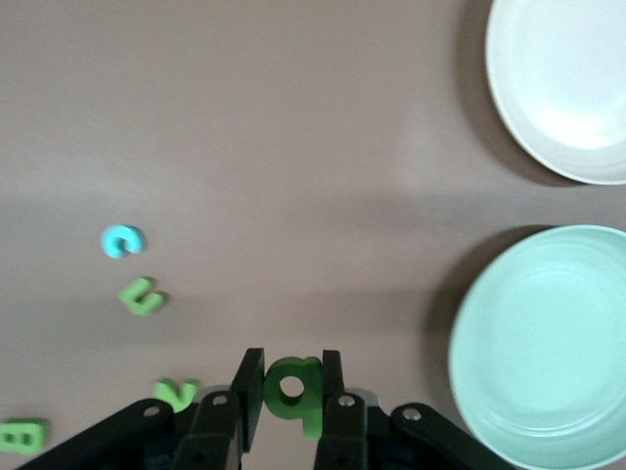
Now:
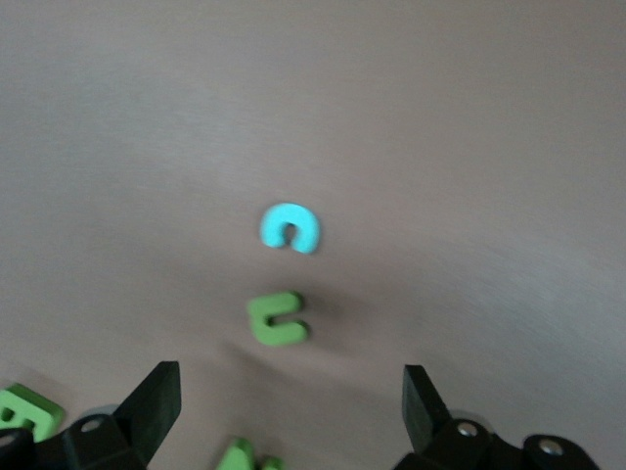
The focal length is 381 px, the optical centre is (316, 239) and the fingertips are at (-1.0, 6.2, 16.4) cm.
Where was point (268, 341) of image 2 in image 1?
[143, 311]
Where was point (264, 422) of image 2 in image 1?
[169, 359]
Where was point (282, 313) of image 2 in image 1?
[143, 292]
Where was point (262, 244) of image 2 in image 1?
[108, 257]
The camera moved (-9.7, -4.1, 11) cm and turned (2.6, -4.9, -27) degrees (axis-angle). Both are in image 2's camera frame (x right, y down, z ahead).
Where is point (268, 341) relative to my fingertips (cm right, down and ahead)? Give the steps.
Match in image 1: (143, 311)
Lens distortion: small
Corrected for the turn = (143, 311) rotated by (-2.6, 4.9, 27) degrees = (162, 249)
Disparity in x = 162 - 268 = -106 px
Pixels from centre = 162 - 316 = -154 px
Depth = (focal length · move right - pixels from centre · move ahead) / disparity = (381 · (-9.7) - (-154) · 11) / (-106) = (-3695.7 - (-1694)) / (-106) = -2001.7 / (-106) = 18.9 cm
Right of the camera = (x - centre x) · depth / focal length = (268 - 316) · 18.9 / 381 = -2.4 cm
Down from the camera = (y - centre y) · depth / focal length = (341 - 239) · 18.9 / 381 = 5.1 cm
From the fingertips = (right, down, depth) - fingertips = (-2.4, 5.1, 18.9) - (-1.0, 6.2, 16.4) = (-1.4, -1.1, 2.5) cm
Would the fingertips close on that exact spot? no
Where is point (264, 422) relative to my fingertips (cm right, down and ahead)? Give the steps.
Match in image 1: (169, 359)
Lens distortion: small
Corrected for the turn = (169, 359) rotated by (-2.6, 4.9, 27) degrees = (162, 302)
Disparity in y = 302 - 422 = -120 px
Pixels from centre = 302 - 239 = 63 px
Depth = (focal length · move down - pixels from centre · move ahead) / disparity = (381 · (-4.1) - 63 · 11) / (-120) = (-1562.1 - 693) / (-120) = -2255.1 / (-120) = 18.8 cm
Right of the camera = (x - centre x) · depth / focal length = (264 - 316) · 18.8 / 381 = -2.6 cm
Down from the camera = (y - centre y) · depth / focal length = (422 - 239) · 18.8 / 381 = 9.0 cm
From the fingertips = (right, down, depth) - fingertips = (-2.6, 9.0, 18.8) - (-1.0, 6.2, 16.4) = (-1.6, 2.8, 2.4) cm
Would the fingertips close on that exact spot? no
